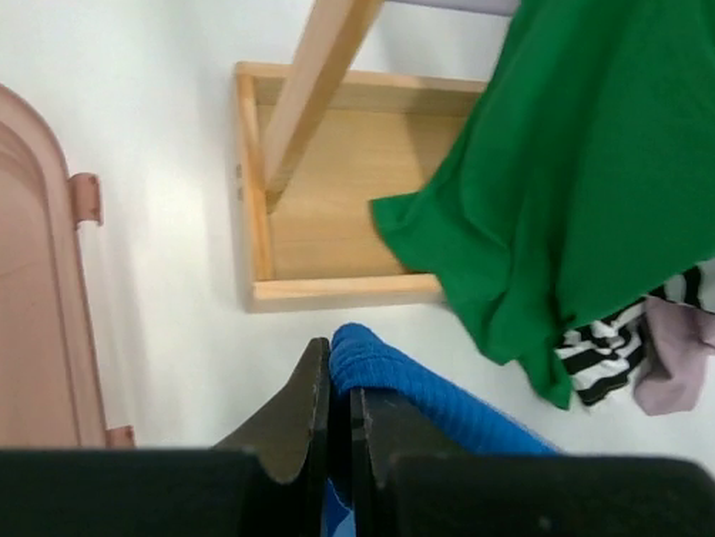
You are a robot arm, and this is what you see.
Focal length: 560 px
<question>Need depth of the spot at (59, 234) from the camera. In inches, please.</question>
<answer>That's 15 inches.</answer>
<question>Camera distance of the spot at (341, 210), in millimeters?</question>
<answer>It's about 570 millimeters away.</answer>
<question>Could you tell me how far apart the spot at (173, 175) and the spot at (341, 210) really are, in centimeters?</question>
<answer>Straight line: 17 centimeters.</answer>
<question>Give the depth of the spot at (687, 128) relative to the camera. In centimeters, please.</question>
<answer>Looks like 35 centimeters.</answer>
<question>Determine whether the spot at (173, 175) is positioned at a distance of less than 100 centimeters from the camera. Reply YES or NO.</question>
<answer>YES</answer>
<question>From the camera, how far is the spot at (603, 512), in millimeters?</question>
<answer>The depth is 32 millimeters.</answer>
